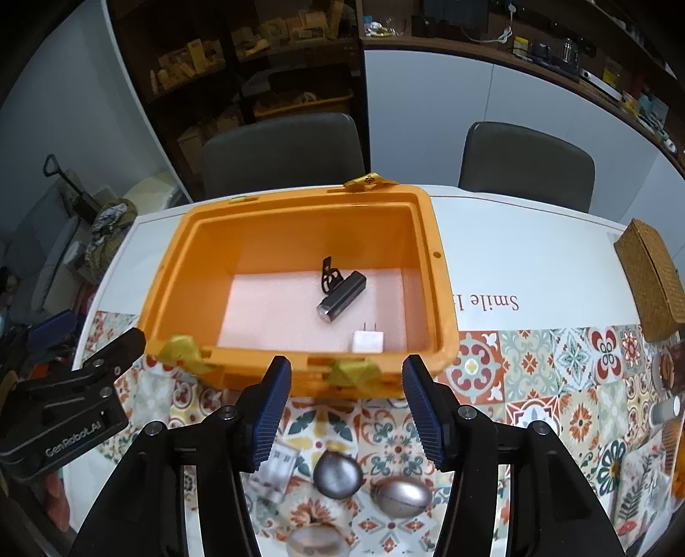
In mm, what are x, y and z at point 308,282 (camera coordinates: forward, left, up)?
(370, 53, 17)

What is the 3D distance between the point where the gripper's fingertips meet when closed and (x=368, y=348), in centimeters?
16.3

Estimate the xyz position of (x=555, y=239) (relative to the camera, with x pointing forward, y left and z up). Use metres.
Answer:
(0.390, -0.409, 0.108)

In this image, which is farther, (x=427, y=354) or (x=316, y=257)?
(x=316, y=257)

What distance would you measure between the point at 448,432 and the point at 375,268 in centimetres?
30.6

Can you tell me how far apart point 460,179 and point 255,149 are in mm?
443

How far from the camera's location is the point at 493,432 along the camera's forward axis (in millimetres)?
67

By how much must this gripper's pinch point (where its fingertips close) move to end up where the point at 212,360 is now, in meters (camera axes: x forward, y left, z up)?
(0.055, 0.106, -0.014)

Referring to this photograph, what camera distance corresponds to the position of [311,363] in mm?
178

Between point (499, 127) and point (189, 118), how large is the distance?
1.227 meters

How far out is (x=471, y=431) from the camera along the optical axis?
70 mm

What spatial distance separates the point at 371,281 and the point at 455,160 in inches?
29.26

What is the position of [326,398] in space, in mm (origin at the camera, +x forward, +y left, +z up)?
(302, 24, -124)

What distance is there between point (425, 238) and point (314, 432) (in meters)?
0.246

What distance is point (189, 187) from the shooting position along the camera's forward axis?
3.329ft

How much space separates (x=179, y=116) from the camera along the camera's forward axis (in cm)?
79.0

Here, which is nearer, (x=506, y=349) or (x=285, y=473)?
(x=285, y=473)

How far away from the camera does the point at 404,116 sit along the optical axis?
67.7 cm

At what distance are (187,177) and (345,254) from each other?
109.6cm

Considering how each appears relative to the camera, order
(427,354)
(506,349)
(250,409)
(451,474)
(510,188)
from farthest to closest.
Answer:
(510,188) > (506,349) > (451,474) > (427,354) > (250,409)

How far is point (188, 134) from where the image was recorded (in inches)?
33.22

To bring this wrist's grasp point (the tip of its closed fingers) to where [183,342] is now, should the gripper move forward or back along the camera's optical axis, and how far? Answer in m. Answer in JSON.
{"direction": "forward", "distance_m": 0.051}

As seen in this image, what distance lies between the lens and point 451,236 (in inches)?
16.04

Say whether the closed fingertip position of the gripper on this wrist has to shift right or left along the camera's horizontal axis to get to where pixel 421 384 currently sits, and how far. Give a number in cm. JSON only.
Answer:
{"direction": "right", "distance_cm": 2.9}

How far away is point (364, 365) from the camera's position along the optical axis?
0.535 feet

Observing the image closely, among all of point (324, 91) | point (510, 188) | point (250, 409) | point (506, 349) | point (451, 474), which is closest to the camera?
point (250, 409)

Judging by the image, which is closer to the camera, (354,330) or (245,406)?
(245,406)
